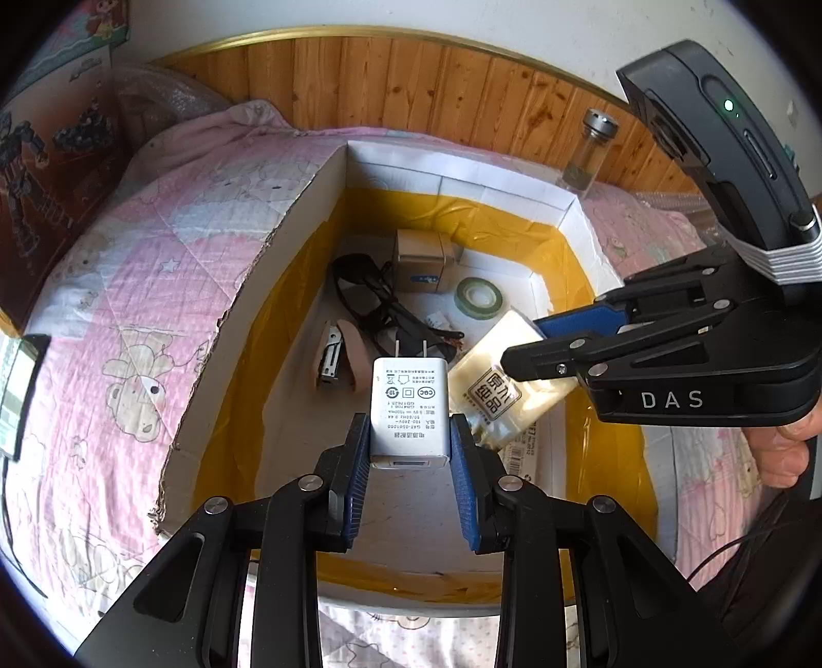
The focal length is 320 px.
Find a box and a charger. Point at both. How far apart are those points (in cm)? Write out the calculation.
Box: at (307, 216), depth ~ 19.7 cm
Charger: at (409, 411), depth ~ 11.6 cm
Offset across the image ~ 13.0 cm
Depth offset = 19.7 - 11.6 = 8.1 cm
Distance = sqrt(offset across the image**2 + depth offset**2) = sqrt(13.0**2 + 8.1**2) = 15.3 cm
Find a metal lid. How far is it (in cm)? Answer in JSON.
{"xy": [601, 124], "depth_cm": 38.3}
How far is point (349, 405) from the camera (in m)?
0.235
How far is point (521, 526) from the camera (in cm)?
6.1
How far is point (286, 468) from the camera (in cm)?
20.0
